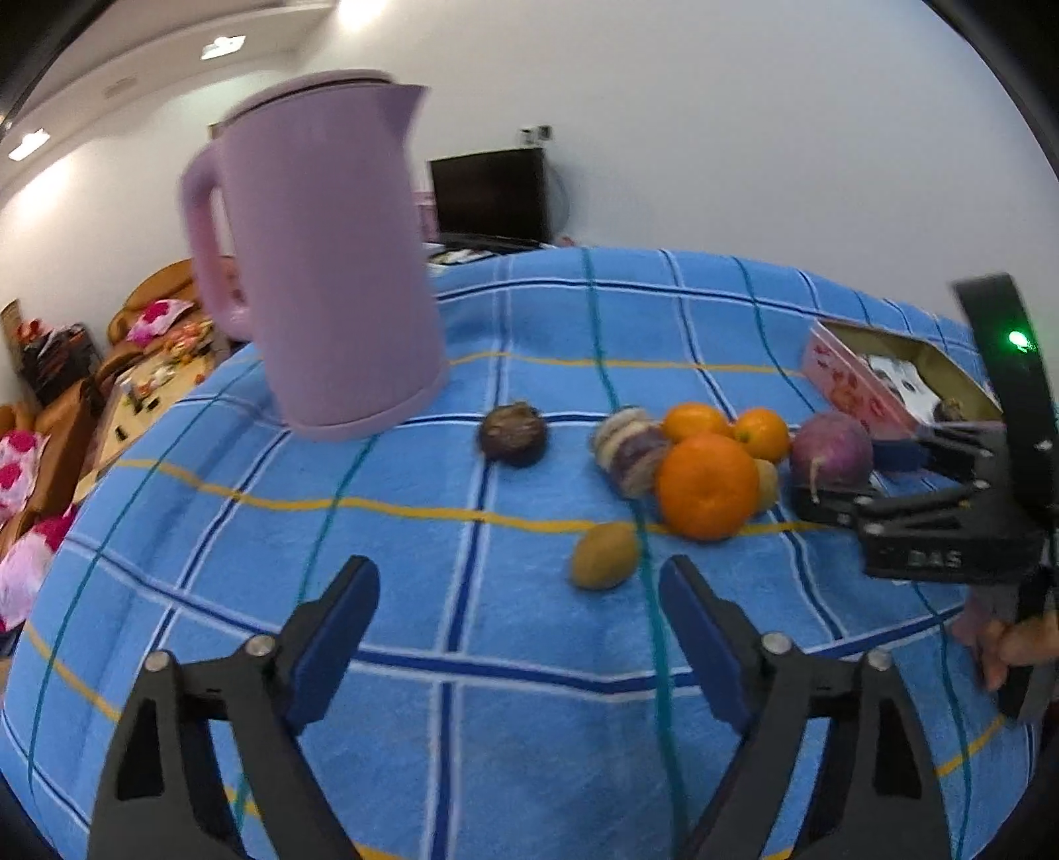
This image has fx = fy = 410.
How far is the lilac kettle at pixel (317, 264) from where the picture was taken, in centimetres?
18.5 cm.
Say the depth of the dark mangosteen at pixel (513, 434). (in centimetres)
21.3 cm.
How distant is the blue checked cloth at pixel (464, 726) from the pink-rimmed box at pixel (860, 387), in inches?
12.4 in.
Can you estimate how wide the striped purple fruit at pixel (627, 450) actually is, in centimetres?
3.5 cm.
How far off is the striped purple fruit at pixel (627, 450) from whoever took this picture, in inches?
7.2 in.
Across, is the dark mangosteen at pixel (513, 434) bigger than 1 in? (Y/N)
Y.
